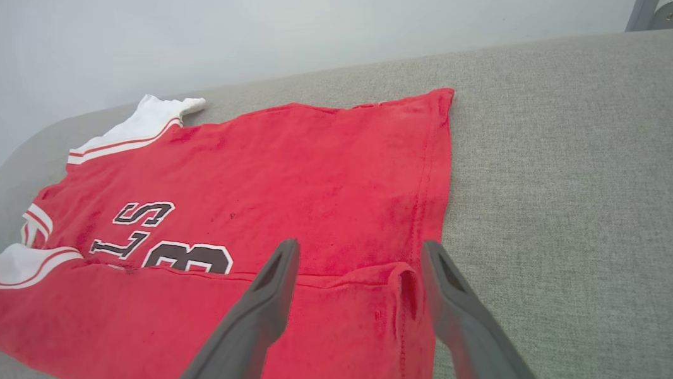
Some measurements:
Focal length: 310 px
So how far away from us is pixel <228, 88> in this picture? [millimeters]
404

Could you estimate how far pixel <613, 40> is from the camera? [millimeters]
244

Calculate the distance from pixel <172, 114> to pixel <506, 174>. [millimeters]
357

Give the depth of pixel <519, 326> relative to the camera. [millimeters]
148

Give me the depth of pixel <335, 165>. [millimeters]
239

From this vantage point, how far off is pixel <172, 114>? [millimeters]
372

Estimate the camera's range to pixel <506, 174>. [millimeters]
196

